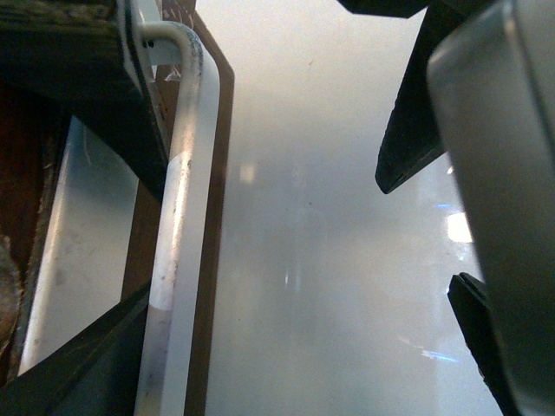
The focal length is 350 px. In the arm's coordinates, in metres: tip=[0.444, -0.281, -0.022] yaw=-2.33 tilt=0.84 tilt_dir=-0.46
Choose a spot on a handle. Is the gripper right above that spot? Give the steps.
Handle: pixel (174, 225)
Spot straight below the gripper: (352, 298)
Offset right in the picture ≈ -0.027 m
Offset up in the picture ≈ 0.012 m
Picture right, in the arm's axes = (cos(yaw), sin(yaw)) = (cos(-2.33), sin(-2.33)) = (-0.688, -0.725)
Picture up, in the arm's axes = (-sin(yaw), cos(yaw)) = (0.725, -0.688)
Move = offset right · picture right + offset up · picture up = -0.027 · (-0.688, -0.725) + 0.012 · (0.725, -0.688) = (0.027, 0.011) m
New position = tip + move = (0.444, -0.281) + (0.027, 0.011) = (0.471, -0.270) m
Length of the move = √(0.027² + 0.011²) = 0.029 m
Lined up (within 0.02 m)? 0.029 ≥ 0.02, so no
